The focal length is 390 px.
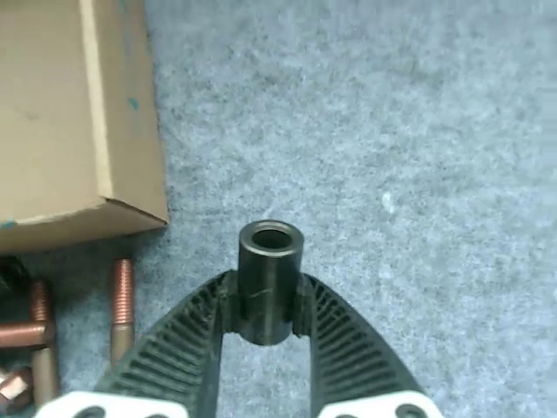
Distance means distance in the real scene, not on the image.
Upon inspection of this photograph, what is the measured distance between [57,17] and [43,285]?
136mm

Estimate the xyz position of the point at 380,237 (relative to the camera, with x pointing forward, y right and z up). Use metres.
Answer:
(0.173, 0.041, -0.012)

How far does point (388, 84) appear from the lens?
0.184 meters

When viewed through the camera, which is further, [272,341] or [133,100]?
[133,100]

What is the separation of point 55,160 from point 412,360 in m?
0.187

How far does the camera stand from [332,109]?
185 mm

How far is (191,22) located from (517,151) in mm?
167

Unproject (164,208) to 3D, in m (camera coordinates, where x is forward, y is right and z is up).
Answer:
(0.179, -0.056, 0.000)

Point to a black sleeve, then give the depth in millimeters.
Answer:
(269, 270), 106 millimeters

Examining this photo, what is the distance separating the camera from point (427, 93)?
0.598 ft

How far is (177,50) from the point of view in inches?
7.76

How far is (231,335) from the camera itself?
17.1cm

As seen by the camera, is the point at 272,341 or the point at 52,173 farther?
the point at 52,173

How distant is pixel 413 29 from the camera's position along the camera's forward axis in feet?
0.616

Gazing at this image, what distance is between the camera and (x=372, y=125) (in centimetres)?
18.2

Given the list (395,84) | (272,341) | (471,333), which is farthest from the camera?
(395,84)

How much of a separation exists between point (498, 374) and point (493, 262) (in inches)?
1.77

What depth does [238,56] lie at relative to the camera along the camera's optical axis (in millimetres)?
193
